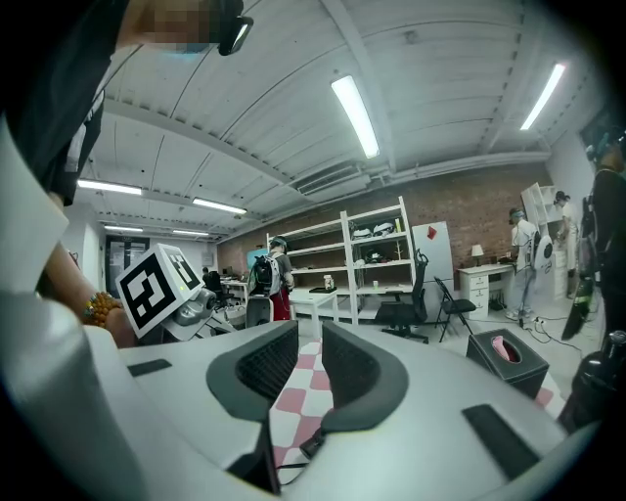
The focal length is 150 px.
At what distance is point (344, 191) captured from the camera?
3050mm

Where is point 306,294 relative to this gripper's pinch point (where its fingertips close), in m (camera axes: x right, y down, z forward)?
(-0.077, 0.550, 1.817)

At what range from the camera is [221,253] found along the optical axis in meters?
6.428

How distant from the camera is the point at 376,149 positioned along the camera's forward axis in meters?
1.666

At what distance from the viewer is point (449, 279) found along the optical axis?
167.3cm

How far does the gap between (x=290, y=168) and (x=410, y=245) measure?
2411 mm

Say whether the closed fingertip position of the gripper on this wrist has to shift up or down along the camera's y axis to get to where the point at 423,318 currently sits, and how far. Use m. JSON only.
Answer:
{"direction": "down", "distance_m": 0.705}

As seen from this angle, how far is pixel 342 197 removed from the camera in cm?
325.7

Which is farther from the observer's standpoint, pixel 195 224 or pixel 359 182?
pixel 195 224

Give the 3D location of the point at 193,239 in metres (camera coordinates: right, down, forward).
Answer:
(-4.784, -0.380, 4.991)

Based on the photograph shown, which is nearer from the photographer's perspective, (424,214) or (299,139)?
(299,139)

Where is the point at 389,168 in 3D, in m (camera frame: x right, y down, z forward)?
(1.438, -1.498, 2.405)

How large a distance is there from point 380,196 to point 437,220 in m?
1.239

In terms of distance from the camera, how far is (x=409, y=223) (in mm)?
2584

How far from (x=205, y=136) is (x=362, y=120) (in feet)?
6.277

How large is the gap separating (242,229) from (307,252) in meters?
3.397

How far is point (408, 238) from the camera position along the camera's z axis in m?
1.979

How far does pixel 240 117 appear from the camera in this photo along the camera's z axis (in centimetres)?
135.1

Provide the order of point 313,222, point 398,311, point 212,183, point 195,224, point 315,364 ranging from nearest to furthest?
1. point 315,364
2. point 398,311
3. point 212,183
4. point 313,222
5. point 195,224

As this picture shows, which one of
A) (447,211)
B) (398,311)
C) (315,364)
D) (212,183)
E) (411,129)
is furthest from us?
(212,183)

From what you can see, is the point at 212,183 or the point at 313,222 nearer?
the point at 212,183

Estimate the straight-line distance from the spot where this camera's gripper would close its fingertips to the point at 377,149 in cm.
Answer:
225.1

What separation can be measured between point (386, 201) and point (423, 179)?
878 mm

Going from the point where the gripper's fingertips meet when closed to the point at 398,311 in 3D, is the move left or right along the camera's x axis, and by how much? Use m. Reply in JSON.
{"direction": "right", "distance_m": 0.935}

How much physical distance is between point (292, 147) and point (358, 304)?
9.919 feet

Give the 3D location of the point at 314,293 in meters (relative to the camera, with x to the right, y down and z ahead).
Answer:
(0.020, 0.592, 1.932)

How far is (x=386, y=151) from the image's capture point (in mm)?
1927
